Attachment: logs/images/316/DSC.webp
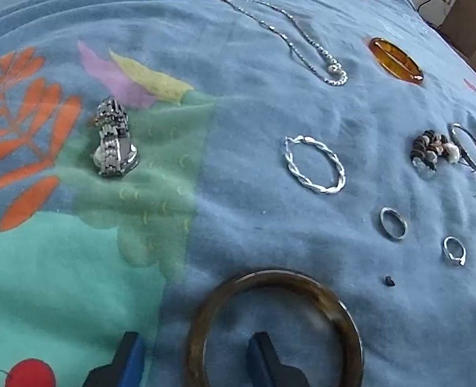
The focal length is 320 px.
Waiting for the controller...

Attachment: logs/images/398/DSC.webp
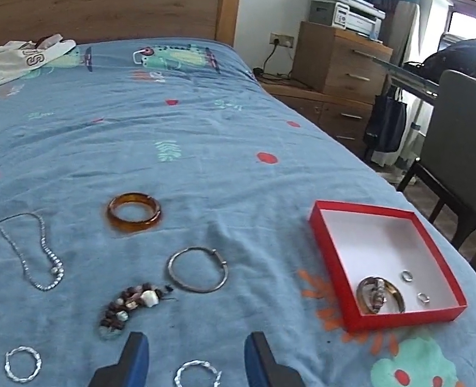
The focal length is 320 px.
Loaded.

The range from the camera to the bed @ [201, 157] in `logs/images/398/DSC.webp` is 0.615 m.
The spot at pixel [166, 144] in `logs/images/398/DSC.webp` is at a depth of 0.637 m.
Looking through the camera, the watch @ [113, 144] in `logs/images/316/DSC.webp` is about 0.149 m away.
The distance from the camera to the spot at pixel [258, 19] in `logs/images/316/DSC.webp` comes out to 0.275 m.
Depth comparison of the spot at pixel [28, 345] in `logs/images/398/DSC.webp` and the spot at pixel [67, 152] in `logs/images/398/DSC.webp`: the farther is the spot at pixel [67, 152] in `logs/images/398/DSC.webp`.
